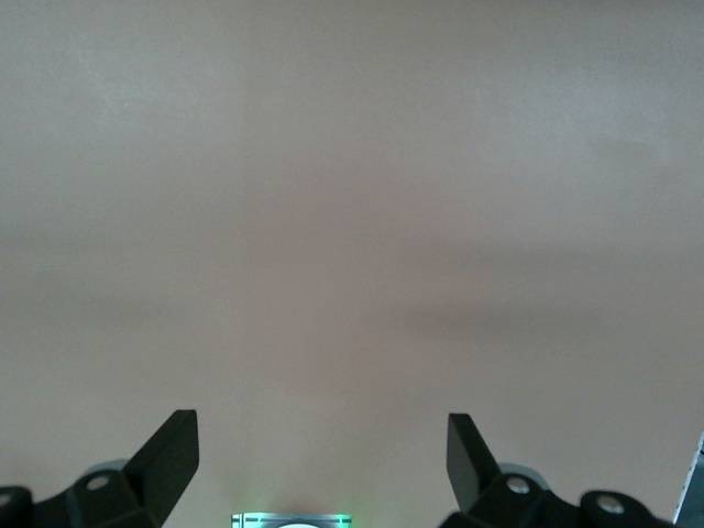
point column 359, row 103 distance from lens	53.7 centimetres
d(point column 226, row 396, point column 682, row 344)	70.2 centimetres
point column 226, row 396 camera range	63.0 centimetres
